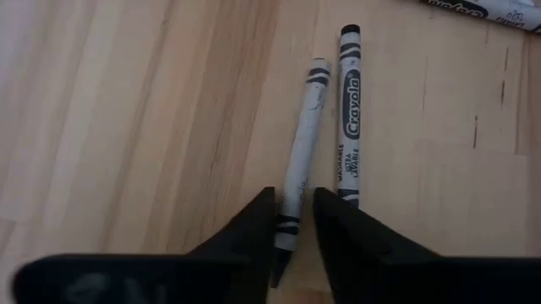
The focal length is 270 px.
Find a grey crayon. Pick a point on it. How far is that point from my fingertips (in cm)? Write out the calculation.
Where the fingertips would meet: pixel (297, 202), depth ≈ 11.0 cm
Grey crayon: pixel (302, 144), depth ≈ 8.9 cm
Forward = object depth − fingertip depth = 8.9 − 11.0 = -2.1 cm
Right of the fingertips ≈ 0.0 cm
Down from the fingertips ≈ -2.2 cm
Total distance = √(forward² + right² + down²) = √((-2.1)² + 0.0² + (-2.2)²) = 3.0 cm
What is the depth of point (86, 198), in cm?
9.3
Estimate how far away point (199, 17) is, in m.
0.099
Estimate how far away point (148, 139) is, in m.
0.095
